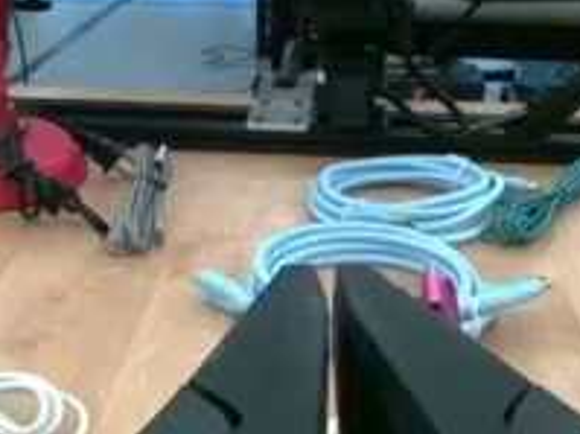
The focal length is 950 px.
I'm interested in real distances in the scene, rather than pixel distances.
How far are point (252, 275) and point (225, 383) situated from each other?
44.9cm

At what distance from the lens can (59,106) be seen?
0.838m

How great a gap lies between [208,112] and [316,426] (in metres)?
0.771

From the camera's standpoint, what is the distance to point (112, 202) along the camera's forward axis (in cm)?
66.6

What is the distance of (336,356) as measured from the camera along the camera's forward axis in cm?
9.3

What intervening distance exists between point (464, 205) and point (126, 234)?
0.221m

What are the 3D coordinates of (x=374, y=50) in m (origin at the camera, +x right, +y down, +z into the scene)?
(0.067, -0.135, 0.760)

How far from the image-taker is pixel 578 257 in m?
0.602

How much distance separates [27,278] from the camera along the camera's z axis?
0.554 metres

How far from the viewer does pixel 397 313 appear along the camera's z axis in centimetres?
9.2

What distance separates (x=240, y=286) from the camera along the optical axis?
519 mm

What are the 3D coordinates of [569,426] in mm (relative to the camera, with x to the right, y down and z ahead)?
(20, 15, 71)

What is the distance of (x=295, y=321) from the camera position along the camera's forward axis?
0.090 meters

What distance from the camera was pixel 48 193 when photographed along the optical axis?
2.068 ft

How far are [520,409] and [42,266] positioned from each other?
0.527 meters

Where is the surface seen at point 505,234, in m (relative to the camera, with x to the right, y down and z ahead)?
(0.137, 0.010, 0.617)
